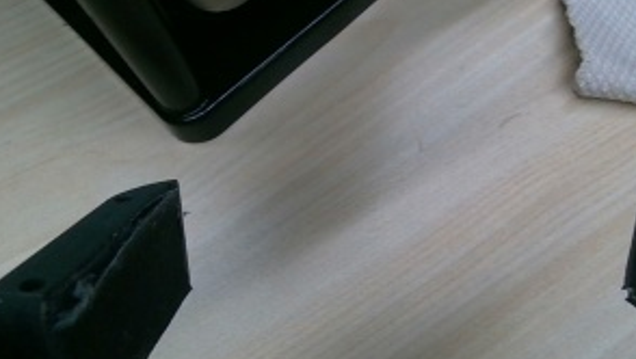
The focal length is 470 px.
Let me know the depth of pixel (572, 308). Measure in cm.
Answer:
13.2 cm
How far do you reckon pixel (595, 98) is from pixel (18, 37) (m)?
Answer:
0.226 m
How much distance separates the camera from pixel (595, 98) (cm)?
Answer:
15.6 cm
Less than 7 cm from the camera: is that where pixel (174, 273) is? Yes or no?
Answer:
no
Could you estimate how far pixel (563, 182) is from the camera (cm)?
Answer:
14.6 cm
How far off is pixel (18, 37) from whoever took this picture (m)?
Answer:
0.202 m
